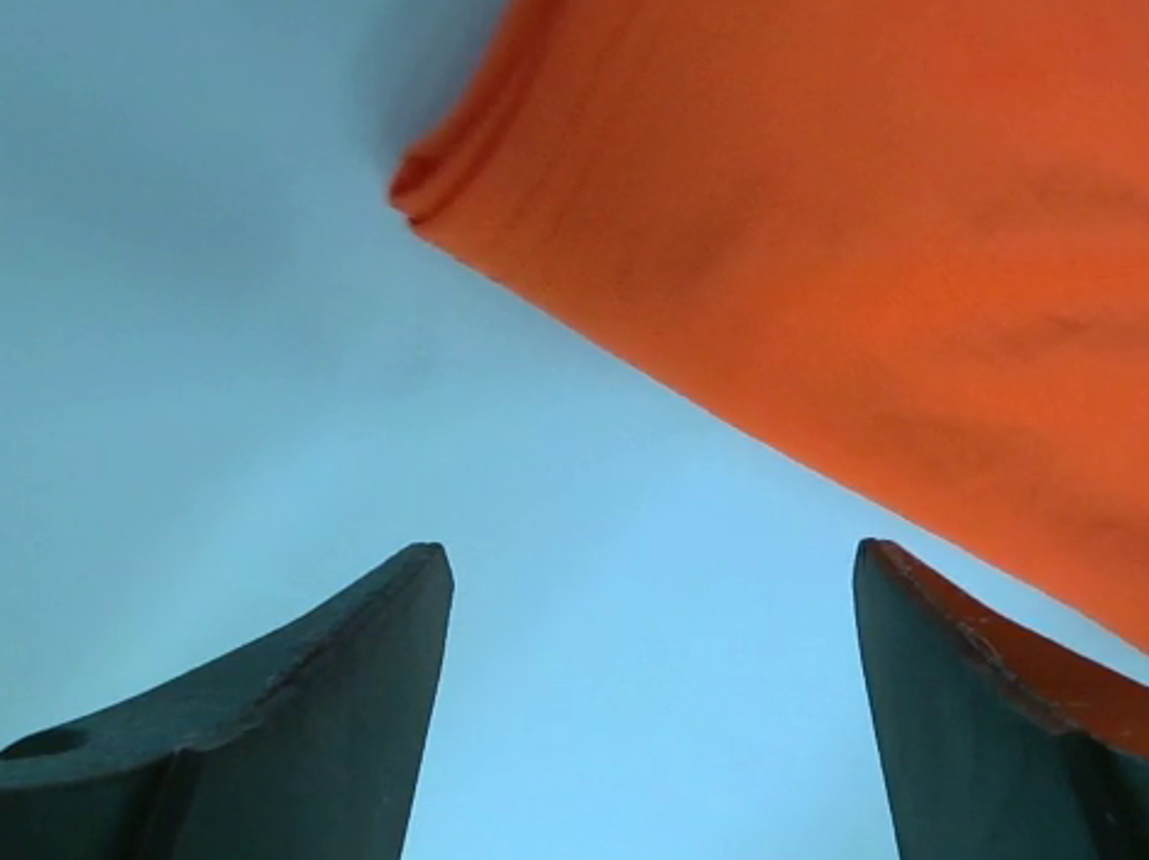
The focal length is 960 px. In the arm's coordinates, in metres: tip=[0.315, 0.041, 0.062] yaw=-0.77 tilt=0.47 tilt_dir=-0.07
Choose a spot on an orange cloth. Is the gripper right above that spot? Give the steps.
Orange cloth: at (1001, 179)
Where the gripper would land: (554, 405)
Gap right in the picture ≈ 0.095 m
Gap up in the picture ≈ 0.035 m
Picture right, in the arm's axes = (cos(yaw), sin(yaw)) = (cos(-0.77), sin(-0.77)) = (0.718, -0.696)
Picture up, in the arm's axes = (-sin(yaw), cos(yaw)) = (0.696, 0.718)
Move = gap right · picture right + gap up · picture up = 0.095 · (0.718, -0.696) + 0.035 · (0.696, 0.718) = (0.093, -0.041) m
New position = tip + move = (0.315, 0.041) + (0.093, -0.041) = (0.408, 0.000) m
Distance to move = √(0.093² + (-0.041)²) = 0.102 m
Lined up (within 0.02 m)? 0.102 ≥ 0.02, so no
